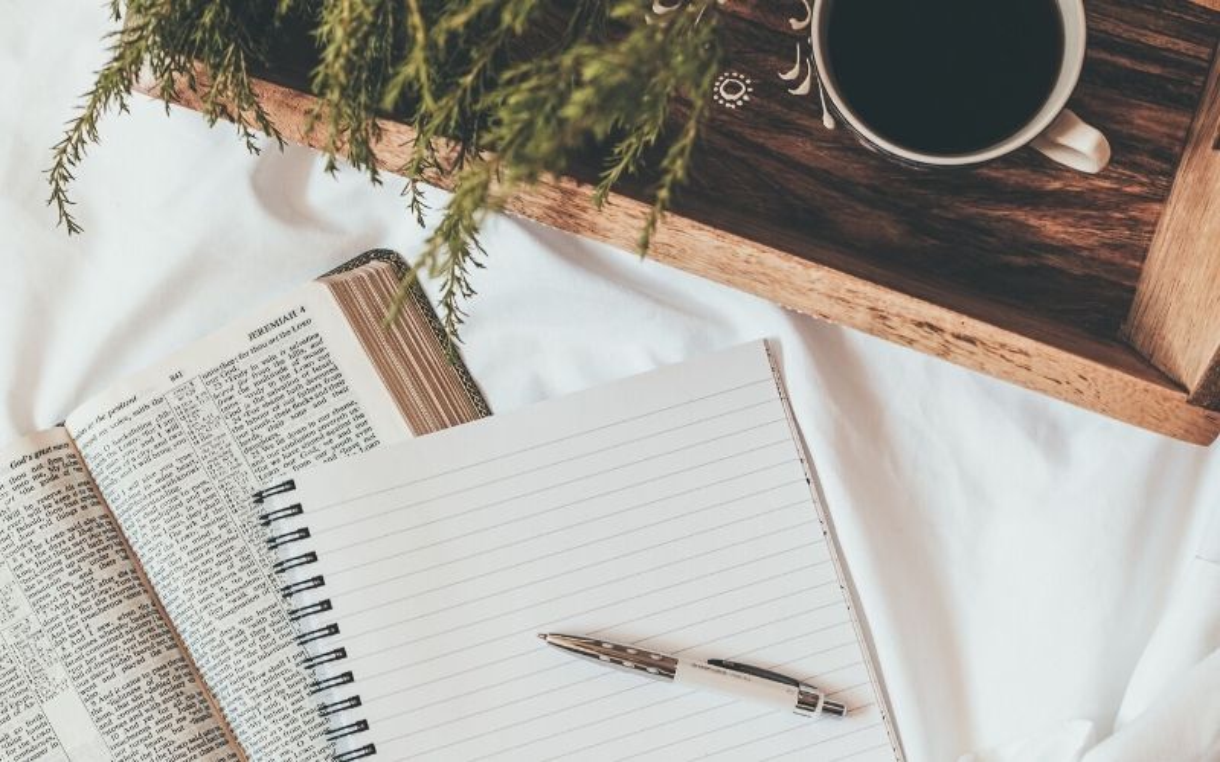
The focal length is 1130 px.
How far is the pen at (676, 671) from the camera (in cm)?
68.9
